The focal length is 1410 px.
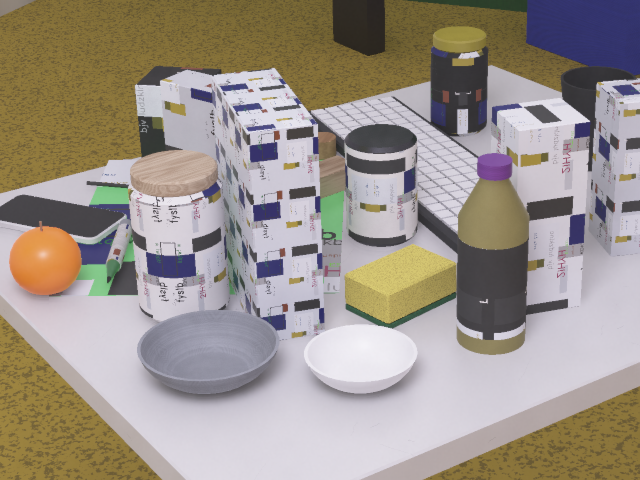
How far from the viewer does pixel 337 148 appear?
5.539ft

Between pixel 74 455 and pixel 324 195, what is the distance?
1101 millimetres

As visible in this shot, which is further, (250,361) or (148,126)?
(148,126)

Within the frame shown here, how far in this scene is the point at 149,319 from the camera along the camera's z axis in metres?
1.333

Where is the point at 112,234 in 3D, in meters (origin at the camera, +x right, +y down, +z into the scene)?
(-0.221, -0.006, 1.503)

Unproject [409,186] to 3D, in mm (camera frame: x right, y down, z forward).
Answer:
(91, -54, 1437)

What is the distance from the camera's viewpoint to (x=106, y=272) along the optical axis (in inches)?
56.01

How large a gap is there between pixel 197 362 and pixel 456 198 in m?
0.402

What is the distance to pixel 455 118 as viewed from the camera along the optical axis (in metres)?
1.711

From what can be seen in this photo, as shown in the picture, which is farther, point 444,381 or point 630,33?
point 630,33

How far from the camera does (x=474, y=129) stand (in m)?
1.720

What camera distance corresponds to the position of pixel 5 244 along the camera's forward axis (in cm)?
149.1

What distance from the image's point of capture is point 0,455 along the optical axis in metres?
2.494

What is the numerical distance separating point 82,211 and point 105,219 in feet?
0.119

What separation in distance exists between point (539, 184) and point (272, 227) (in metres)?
0.242

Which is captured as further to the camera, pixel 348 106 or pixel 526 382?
pixel 348 106

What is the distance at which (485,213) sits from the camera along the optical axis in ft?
3.948
